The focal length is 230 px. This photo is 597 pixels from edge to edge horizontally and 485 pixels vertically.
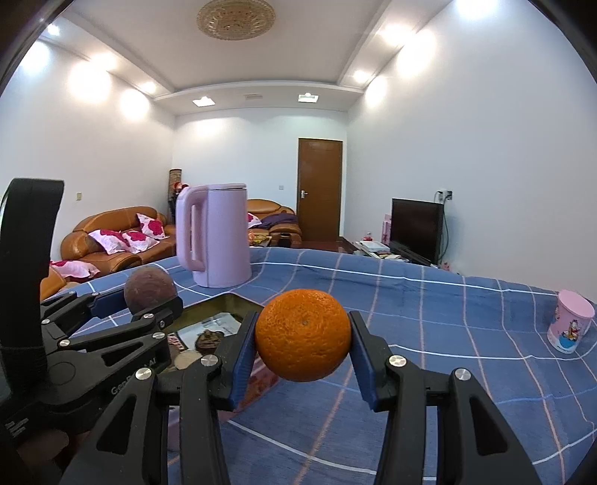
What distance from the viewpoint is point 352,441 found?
5.67 inches

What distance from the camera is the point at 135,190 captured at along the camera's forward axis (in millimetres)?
2822

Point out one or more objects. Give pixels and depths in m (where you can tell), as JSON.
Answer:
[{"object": "blue checked cloth", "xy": [429, 317], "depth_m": 0.342}, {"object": "orange", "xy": [302, 333], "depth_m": 0.091}, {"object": "pink cartoon cup", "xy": [569, 326]}, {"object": "purple fruit", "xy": [149, 291], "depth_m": 0.144}, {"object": "box", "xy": [209, 328]}]

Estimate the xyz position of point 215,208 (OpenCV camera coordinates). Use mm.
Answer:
(-166, -93, 418)

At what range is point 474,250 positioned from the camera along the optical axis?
1.186 meters

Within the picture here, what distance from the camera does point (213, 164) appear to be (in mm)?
3983

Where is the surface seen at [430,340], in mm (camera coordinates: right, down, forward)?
(189, 123, 281)

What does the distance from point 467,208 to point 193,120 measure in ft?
15.888

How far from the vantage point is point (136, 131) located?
2.541 meters

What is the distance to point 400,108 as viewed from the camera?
1.942 metres

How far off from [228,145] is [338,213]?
256.9 cm

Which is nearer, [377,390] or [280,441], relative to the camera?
[377,390]

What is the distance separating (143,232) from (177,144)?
2.482 m

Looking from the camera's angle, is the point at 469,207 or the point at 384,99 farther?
the point at 384,99

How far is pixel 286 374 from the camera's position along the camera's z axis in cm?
8.8

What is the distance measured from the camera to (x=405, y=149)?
200.2 centimetres

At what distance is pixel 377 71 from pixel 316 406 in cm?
360.2

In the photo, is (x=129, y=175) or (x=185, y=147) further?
(x=185, y=147)
